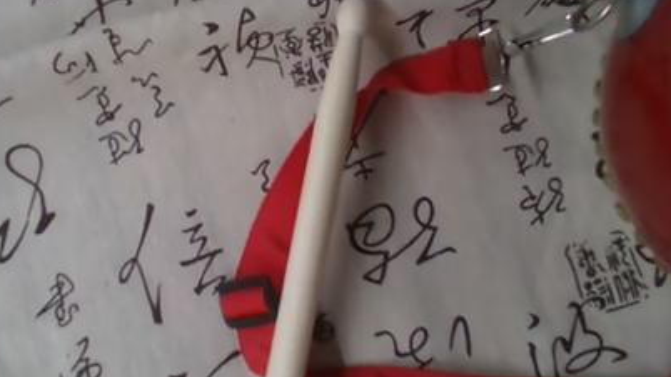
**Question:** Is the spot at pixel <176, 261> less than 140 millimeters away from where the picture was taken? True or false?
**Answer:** false

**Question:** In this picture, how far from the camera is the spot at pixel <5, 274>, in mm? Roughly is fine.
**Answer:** 310

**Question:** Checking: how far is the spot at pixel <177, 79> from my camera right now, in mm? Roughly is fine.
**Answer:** 318

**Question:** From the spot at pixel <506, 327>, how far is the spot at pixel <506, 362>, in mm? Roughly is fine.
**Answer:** 14

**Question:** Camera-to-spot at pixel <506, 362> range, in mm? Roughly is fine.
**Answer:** 315

